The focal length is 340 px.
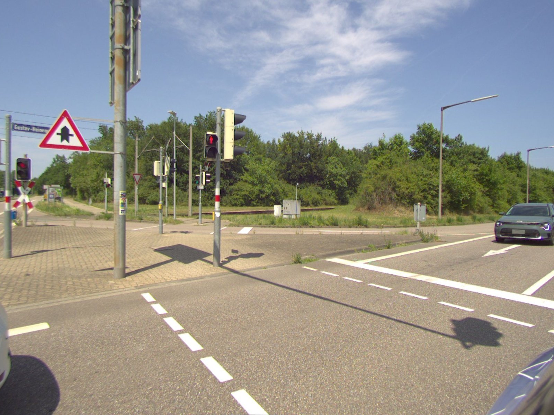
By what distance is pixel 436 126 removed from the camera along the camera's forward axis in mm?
41544

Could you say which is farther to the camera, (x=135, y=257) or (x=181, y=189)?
(x=181, y=189)

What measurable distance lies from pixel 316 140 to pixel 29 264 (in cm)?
5859

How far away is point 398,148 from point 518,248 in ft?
105

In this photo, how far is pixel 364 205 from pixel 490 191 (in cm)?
1775

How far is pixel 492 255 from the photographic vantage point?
10410 millimetres

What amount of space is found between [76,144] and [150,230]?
10.4m

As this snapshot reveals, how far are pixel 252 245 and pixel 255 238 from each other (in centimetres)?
171

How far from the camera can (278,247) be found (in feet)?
35.3

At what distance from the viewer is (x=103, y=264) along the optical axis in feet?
25.4

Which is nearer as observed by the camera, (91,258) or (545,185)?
(91,258)

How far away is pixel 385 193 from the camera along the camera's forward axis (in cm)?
3696

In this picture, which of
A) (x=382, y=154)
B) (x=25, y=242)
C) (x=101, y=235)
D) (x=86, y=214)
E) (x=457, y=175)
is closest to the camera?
(x=25, y=242)

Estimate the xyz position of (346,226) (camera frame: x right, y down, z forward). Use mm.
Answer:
(4345, 1149, 22023)

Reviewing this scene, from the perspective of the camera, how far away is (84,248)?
9.87 metres

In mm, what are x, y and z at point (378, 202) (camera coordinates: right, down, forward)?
(10307, -516, 35876)

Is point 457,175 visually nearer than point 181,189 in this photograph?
Yes

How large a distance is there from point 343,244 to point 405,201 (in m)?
24.9

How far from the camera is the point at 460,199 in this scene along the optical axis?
3592 centimetres

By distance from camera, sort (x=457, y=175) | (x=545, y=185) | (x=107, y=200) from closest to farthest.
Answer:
(x=457, y=175) < (x=107, y=200) < (x=545, y=185)

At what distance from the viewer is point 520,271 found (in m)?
7.88

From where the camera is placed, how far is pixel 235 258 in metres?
8.93

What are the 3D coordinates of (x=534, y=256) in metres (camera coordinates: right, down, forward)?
(7.24, 1.33, 10.23)
